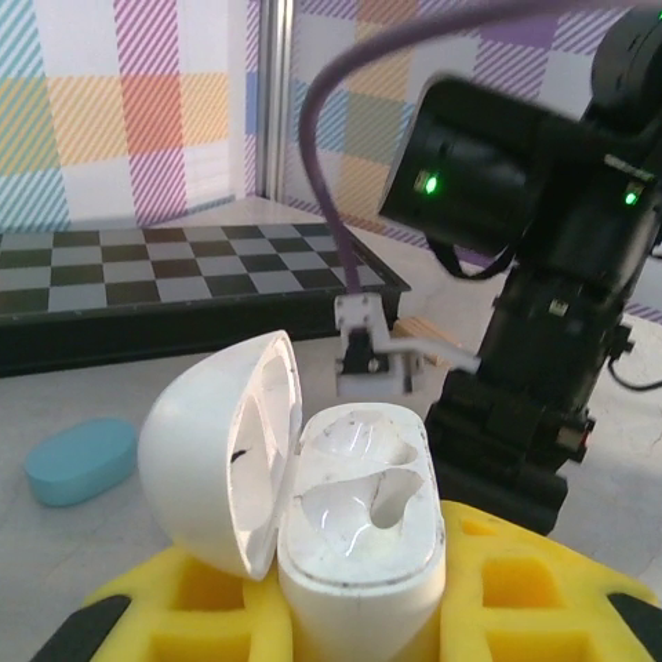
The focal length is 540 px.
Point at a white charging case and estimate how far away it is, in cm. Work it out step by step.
Location: (338, 497)
Edges: (182, 375), (436, 606)
Size in the image = sqrt((436 - 182)**2 + (606 - 375)**2) = 343 px
True size ~ 4.0 cm
Distance = focal length * true size / size in the image = 540 * 4.0 / 343 = 6.3 cm
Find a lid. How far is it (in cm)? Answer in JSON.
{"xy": [222, 430], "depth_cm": 5.7}
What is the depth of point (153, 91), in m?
0.645
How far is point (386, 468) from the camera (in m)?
0.074
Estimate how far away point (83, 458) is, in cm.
30.0
